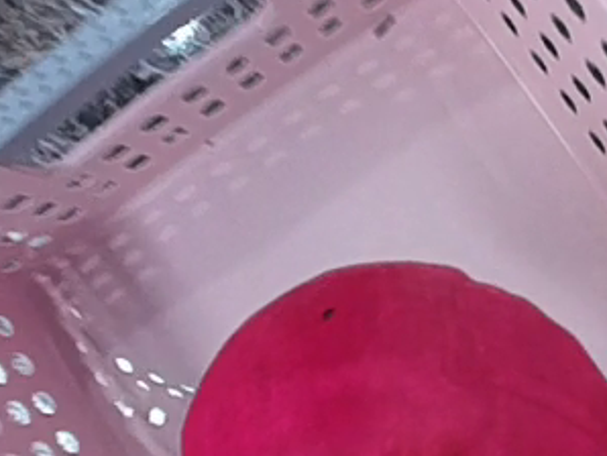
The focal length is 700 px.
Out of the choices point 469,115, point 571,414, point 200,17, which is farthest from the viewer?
point 469,115

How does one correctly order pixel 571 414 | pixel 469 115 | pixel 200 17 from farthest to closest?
pixel 469 115
pixel 200 17
pixel 571 414

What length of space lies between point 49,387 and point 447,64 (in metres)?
0.172

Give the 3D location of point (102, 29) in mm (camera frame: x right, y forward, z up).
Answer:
(-48, 156, 45)

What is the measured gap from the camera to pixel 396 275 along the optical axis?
10.0cm

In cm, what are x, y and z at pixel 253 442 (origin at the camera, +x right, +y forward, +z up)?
(-0.6, 8.2, -2.6)

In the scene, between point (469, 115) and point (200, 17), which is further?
point (469, 115)

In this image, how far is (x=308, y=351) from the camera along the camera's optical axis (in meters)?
0.090

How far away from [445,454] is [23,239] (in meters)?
0.175

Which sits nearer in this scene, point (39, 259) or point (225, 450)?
point (225, 450)

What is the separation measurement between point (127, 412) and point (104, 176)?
8.4cm

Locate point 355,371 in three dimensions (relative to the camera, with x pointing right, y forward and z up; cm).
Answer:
(0.6, 8.4, -1.7)

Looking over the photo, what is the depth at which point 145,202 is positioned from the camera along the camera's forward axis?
0.777ft

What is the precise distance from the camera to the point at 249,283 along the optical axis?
0.752ft

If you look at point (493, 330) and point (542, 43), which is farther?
point (542, 43)

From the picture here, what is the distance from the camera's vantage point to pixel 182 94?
194 mm

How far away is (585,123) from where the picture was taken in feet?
0.620

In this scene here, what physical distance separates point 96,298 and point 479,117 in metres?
0.144

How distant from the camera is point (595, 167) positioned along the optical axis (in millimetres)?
204

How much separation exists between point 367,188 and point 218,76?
6.0 centimetres

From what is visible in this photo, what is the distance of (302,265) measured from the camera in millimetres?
226

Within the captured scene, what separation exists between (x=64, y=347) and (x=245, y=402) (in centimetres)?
17.3

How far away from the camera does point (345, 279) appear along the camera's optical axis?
102mm
